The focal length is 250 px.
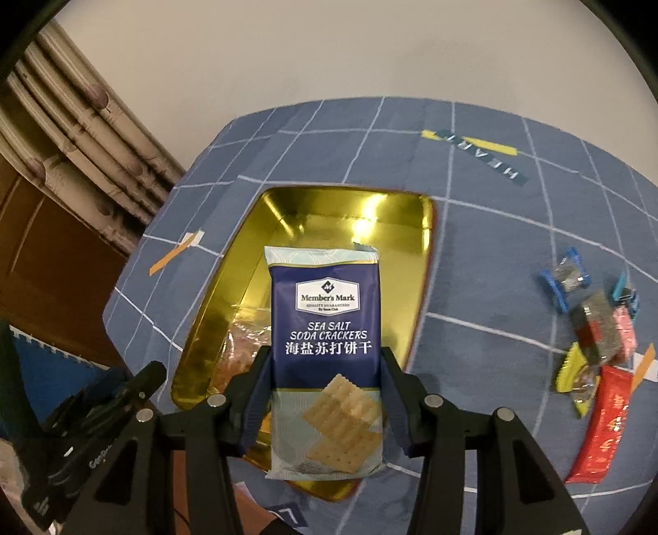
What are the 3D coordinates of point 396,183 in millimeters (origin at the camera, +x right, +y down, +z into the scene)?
(82, -116, 264)

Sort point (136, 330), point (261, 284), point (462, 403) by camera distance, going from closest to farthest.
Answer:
1. point (462, 403)
2. point (261, 284)
3. point (136, 330)

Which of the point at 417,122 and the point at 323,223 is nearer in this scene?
the point at 323,223

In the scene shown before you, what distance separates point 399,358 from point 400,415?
11.6 centimetres

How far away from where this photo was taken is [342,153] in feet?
1.035

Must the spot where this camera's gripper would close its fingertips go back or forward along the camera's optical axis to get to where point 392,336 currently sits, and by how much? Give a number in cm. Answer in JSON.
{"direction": "forward", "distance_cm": 6.9}

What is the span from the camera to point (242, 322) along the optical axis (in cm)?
21.4

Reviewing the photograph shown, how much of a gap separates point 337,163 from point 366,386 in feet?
0.948

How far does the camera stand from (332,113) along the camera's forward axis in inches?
14.86

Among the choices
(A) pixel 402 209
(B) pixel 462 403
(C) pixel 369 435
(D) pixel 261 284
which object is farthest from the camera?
(D) pixel 261 284

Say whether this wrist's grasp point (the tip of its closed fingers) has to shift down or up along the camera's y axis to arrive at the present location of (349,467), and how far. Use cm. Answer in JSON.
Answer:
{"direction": "down", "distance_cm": 4.9}

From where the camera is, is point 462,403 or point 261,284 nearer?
point 462,403

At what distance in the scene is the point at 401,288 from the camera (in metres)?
0.212

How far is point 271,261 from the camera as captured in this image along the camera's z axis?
0.125m

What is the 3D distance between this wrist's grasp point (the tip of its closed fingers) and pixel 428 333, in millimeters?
101

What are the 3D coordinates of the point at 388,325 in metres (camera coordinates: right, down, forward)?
(0.053, 0.034, 0.203)

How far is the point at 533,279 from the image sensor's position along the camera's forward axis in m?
0.171

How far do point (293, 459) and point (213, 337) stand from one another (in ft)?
0.528

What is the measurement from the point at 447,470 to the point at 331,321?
3.16 inches

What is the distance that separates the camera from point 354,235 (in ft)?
0.817

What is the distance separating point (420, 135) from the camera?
11.35 inches

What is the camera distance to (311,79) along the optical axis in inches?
14.73

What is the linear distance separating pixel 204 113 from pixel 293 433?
78.5 cm

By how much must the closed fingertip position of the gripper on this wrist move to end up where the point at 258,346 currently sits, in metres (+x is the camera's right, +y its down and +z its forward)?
(-0.052, 0.011, 0.059)

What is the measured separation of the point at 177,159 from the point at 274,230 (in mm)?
901

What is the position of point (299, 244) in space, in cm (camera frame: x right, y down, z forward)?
(-2.7, -4.3, 26.6)
